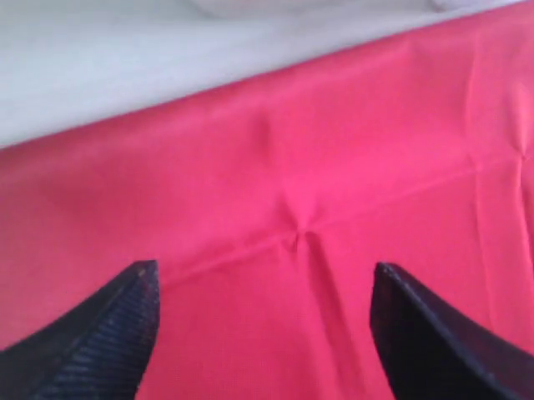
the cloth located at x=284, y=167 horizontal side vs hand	Right
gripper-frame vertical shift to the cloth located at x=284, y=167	1 inch down
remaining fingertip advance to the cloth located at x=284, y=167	7 inches
